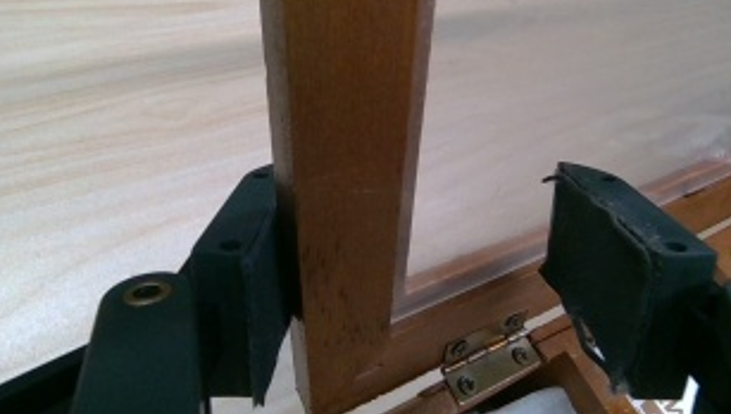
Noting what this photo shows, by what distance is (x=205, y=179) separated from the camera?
0.189 metres

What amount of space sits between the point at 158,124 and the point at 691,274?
7.20 inches

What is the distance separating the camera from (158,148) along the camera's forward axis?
7.57 inches

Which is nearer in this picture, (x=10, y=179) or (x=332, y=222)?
(x=332, y=222)

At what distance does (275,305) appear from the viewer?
0.080m

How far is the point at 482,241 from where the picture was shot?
109mm

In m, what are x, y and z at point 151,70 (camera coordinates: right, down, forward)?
(-0.088, -0.057, 0.213)

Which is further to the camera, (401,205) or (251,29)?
(251,29)

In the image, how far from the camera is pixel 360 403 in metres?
0.098

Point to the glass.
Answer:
(617, 70)

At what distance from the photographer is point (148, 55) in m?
0.217

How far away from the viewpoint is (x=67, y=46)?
0.691ft

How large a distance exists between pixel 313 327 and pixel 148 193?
0.120 m

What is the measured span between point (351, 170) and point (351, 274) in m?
0.019

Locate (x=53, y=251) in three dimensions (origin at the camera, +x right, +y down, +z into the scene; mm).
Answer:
(-96, 13, 164)

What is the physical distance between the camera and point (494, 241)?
11.2cm

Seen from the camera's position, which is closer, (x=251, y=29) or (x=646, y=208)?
(x=646, y=208)
